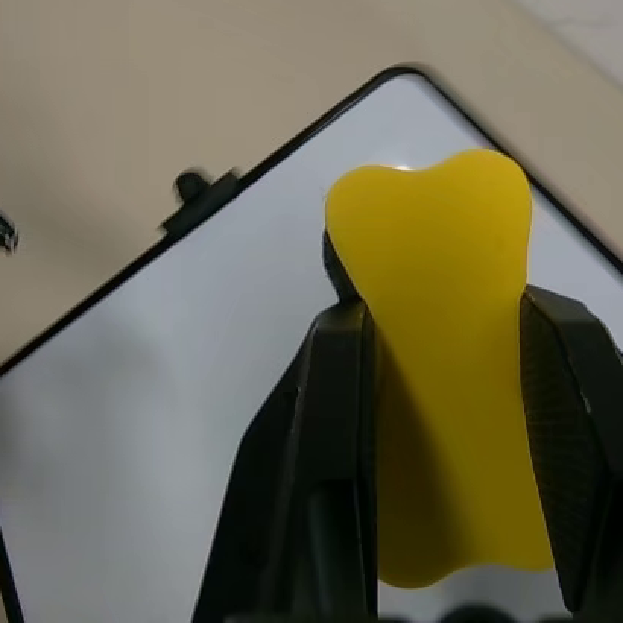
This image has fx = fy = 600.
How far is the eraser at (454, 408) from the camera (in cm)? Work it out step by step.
Real size ≈ 6.3 cm
Edge pixels: (423, 169), (475, 565)
Size in the image = √((475 - 423)² + (565 - 169)²) = 399 px
Distance = focal length · real size / size in the image = 600 · 6.3 / 399 = 9.5 cm
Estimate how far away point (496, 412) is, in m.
0.095
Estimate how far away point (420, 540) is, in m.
0.093
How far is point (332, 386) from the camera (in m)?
0.071
